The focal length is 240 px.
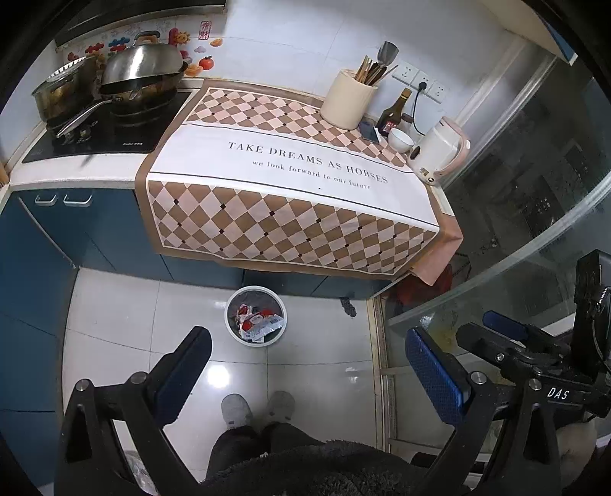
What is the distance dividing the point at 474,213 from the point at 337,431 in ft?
4.112

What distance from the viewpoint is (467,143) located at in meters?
0.574

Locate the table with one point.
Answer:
[76,172]

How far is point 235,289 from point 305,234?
2.197 ft

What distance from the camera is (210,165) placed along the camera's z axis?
513 mm

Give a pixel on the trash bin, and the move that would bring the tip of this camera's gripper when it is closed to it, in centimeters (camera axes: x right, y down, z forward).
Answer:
(233, 328), offset (-30.8, 25.6, 79.2)

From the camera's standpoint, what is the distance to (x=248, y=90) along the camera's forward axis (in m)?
0.747

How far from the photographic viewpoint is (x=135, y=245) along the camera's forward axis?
717 millimetres

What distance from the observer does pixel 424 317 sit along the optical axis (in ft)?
3.413

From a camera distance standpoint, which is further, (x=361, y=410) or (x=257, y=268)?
(x=361, y=410)

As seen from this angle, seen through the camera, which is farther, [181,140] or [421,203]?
[421,203]

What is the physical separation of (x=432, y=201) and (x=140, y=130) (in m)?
1.004

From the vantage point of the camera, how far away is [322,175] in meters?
0.607

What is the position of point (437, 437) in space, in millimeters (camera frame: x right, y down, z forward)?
(616, 844, 747)

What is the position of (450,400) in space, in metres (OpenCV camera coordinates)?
(0.054, 0.053, 0.065)

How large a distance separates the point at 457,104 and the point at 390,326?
1.260 meters

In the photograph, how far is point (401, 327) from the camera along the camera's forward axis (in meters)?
1.200

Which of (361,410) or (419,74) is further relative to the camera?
(361,410)

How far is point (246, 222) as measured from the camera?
591 millimetres
